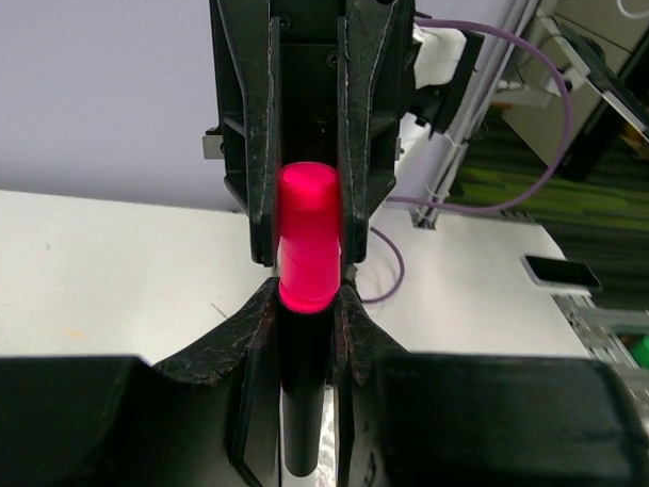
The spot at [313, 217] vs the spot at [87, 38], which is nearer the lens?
the spot at [313, 217]

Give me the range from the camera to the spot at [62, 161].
70.5 centimetres

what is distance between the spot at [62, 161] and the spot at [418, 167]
62.5 centimetres

